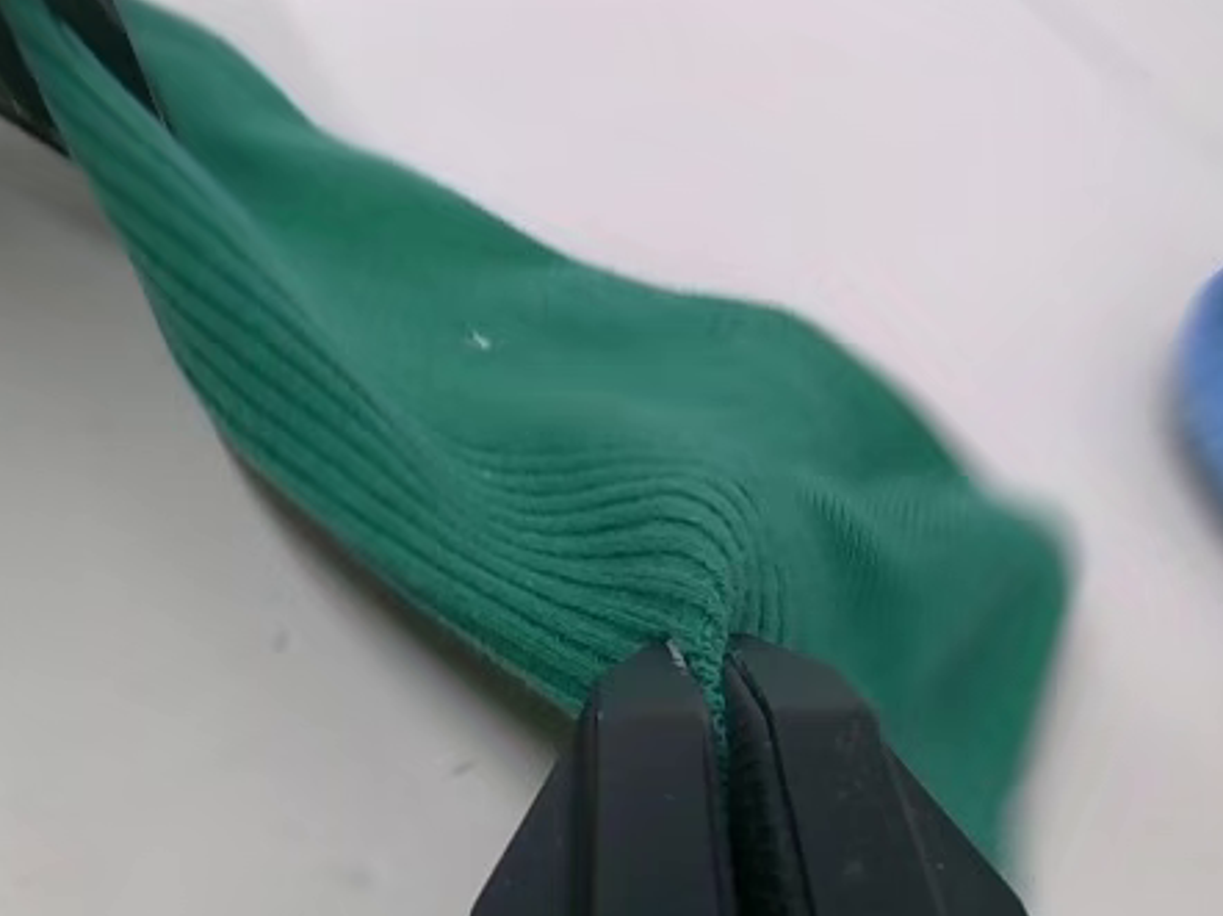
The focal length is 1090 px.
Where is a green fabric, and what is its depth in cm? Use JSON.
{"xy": [587, 466], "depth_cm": 13.3}
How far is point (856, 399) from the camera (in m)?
0.16
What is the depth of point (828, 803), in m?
0.07
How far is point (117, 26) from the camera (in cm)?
15.3
